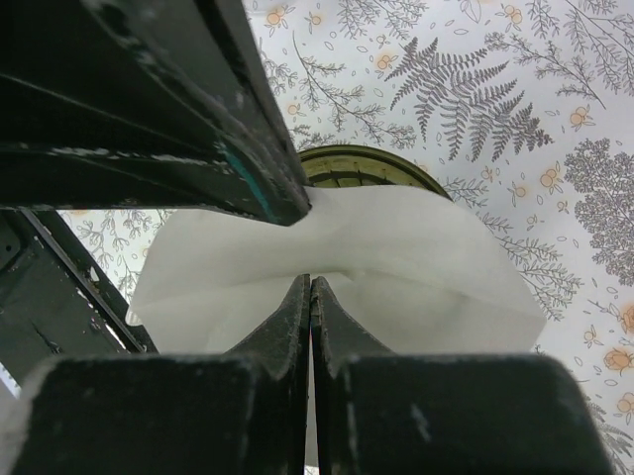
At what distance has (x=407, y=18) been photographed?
0.359m

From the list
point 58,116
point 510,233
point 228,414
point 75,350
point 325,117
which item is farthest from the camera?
point 75,350

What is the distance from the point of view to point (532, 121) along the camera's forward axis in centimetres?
34.3

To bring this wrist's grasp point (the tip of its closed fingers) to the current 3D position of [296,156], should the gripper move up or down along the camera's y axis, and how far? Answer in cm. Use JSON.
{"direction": "up", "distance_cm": 4.0}

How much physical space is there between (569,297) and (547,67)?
204 millimetres

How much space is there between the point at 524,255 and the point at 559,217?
1.77 inches

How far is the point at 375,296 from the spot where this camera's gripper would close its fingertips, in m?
0.026

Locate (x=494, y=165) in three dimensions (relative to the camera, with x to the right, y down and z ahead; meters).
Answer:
(0.161, -0.066, 0.346)

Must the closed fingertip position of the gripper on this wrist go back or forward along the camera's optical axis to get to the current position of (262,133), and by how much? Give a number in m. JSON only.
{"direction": "back", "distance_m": 0.066}

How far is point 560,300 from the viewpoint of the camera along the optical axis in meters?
0.336

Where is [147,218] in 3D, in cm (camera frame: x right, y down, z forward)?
(-16.9, -2.1, 38.7)

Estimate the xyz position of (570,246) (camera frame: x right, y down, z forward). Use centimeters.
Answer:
(22.3, 0.7, 33.6)

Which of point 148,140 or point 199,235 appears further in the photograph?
point 199,235

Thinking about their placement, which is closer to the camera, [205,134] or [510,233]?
[205,134]

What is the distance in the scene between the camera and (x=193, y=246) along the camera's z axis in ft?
0.458

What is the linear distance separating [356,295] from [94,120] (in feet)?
0.352

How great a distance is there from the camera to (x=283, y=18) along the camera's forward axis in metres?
0.375

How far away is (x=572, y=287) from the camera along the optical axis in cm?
33.5

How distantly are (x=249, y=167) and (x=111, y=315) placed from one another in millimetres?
371

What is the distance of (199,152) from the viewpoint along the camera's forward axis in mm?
83

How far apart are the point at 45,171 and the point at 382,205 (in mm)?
95

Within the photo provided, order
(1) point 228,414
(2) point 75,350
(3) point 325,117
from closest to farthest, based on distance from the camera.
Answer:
(1) point 228,414
(3) point 325,117
(2) point 75,350

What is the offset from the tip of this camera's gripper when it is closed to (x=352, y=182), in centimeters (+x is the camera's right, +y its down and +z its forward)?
(1.7, -4.1, 1.3)

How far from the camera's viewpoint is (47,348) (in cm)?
39.4

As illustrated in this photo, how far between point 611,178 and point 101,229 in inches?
18.94

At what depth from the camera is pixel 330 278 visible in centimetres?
15.1

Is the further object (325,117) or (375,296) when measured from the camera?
(325,117)
